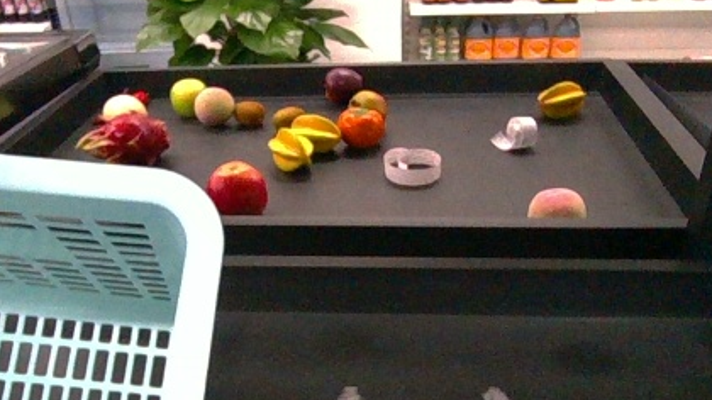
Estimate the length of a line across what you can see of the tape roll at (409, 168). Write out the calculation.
Real span ≈ 9.0 cm
Opposite edges: (385, 166), (439, 166)
Span in pixels = 439 - 385 = 54 px
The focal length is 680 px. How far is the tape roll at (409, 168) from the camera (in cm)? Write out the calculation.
Distance = focal length · real span / span in pixels = 680 · 9.0 / 54 = 113.3 cm
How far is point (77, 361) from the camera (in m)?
0.49
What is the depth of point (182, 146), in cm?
126.5
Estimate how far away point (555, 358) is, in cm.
75.1
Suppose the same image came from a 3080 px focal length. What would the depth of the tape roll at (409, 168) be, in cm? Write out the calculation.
Distance = focal length · real span / span in pixels = 3080 · 9.0 / 54 = 513.3 cm
